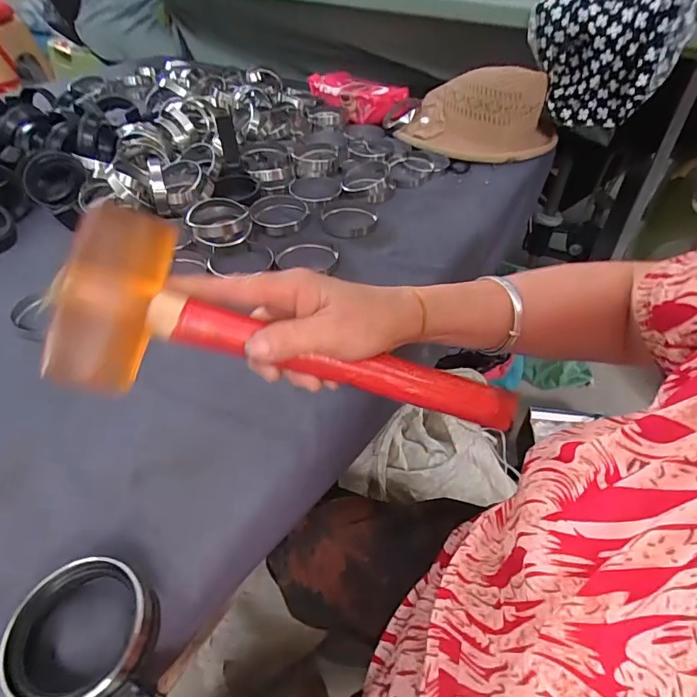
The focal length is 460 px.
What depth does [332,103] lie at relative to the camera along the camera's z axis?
832 mm

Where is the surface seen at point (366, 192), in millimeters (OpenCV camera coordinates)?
(24, -206, 611)

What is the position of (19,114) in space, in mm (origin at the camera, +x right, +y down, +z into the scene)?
(-446, -317, 632)

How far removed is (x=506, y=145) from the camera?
29.53 inches

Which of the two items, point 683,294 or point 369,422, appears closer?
point 683,294

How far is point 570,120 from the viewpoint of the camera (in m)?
0.718

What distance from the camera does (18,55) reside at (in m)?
1.919

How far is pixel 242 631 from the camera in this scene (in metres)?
0.611

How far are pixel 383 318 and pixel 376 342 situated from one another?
1.6cm

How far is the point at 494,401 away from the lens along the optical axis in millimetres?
340

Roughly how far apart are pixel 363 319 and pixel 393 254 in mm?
267

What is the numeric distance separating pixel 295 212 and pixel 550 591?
1.681 ft

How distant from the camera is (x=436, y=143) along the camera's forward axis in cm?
73.2

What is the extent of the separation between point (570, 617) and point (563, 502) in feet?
0.202

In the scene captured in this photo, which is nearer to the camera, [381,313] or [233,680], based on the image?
[381,313]

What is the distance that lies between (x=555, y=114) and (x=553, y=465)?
0.664 meters

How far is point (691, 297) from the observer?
0.916 ft

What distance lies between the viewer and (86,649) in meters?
0.256

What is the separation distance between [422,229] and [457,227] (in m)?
0.053

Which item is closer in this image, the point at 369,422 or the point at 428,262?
the point at 369,422

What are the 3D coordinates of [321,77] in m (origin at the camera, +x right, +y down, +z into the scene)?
(-0.050, -0.500, 0.854)

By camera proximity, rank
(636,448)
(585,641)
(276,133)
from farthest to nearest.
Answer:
(276,133)
(636,448)
(585,641)

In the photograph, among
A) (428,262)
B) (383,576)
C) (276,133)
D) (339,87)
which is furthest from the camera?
(339,87)
